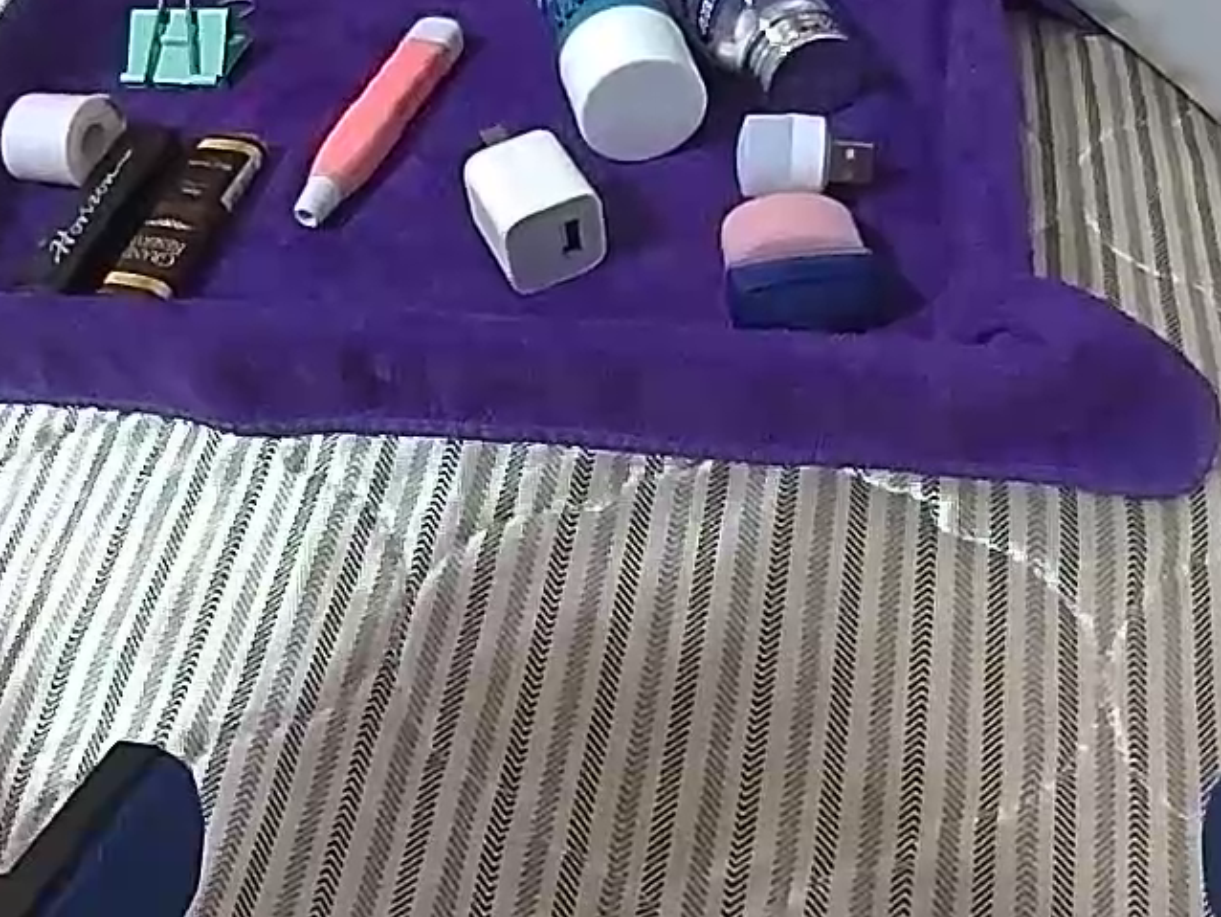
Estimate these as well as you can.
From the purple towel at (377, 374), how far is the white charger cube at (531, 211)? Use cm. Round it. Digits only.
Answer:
5
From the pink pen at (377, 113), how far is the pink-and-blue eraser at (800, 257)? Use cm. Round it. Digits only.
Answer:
14
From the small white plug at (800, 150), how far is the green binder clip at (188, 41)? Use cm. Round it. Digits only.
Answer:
21
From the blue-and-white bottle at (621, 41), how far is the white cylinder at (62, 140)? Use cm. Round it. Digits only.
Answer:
17
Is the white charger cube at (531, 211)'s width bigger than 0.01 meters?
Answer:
Yes.
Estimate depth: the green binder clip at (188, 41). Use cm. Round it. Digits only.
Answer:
35
